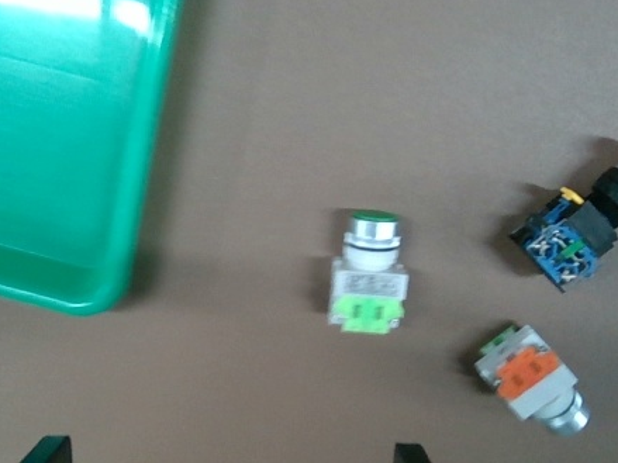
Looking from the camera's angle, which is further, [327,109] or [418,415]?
[418,415]

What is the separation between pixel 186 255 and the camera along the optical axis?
1.018ft

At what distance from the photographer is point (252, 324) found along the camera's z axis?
32.0 cm

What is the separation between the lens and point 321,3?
0.922ft

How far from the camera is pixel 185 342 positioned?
0.323 meters

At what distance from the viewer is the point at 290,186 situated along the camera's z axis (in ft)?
0.991

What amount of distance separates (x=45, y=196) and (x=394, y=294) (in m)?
0.201

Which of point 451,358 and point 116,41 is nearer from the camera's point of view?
point 116,41

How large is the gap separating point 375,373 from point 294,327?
0.057 meters

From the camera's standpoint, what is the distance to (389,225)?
28.5cm

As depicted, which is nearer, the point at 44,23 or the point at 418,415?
the point at 44,23

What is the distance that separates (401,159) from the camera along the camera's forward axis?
0.299m

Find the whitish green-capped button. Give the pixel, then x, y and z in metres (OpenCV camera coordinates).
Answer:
[368, 283], at (0.030, 0.027, 0.286)

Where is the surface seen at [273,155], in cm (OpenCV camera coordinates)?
(-1.9, -4.1, 29.8)

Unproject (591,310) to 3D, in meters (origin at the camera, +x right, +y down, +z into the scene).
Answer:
(0.161, 0.045, 0.320)

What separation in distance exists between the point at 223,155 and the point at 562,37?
181 millimetres

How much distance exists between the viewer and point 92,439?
33.8 centimetres

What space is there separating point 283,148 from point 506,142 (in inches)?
4.61
